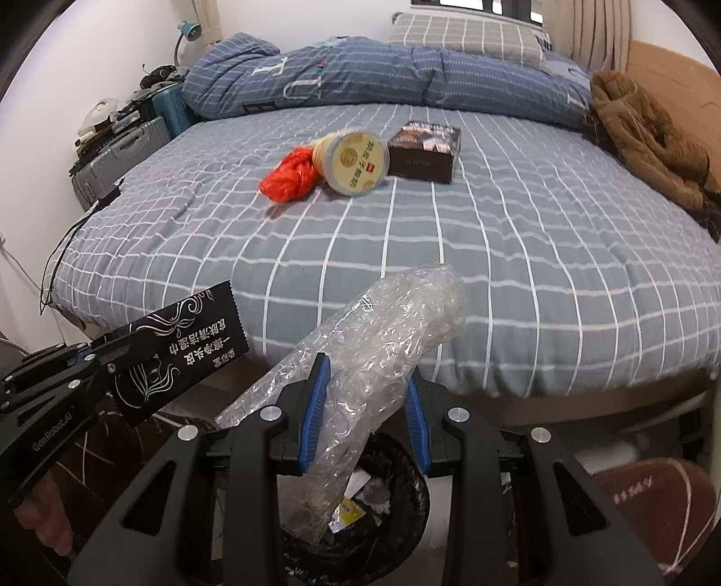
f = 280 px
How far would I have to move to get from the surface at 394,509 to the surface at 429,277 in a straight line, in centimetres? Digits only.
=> 52.3
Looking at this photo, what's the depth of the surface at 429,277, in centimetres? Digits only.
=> 12.7
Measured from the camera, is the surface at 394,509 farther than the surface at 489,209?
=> yes
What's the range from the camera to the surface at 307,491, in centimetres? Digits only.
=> 8.8
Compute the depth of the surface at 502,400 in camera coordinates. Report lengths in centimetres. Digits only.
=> 28.6
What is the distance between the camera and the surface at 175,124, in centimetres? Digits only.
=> 83.0
